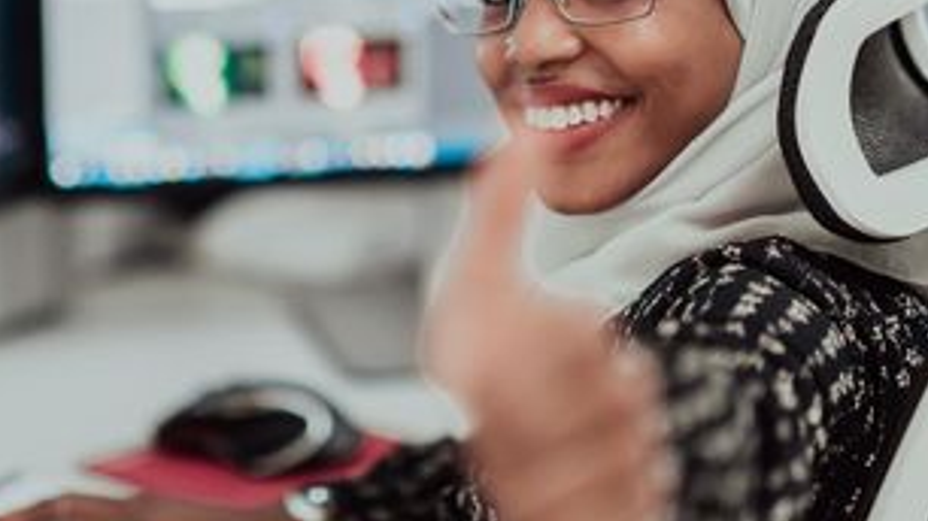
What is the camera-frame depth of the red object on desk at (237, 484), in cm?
192.3
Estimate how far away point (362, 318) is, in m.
2.172
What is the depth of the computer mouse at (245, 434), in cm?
193.3
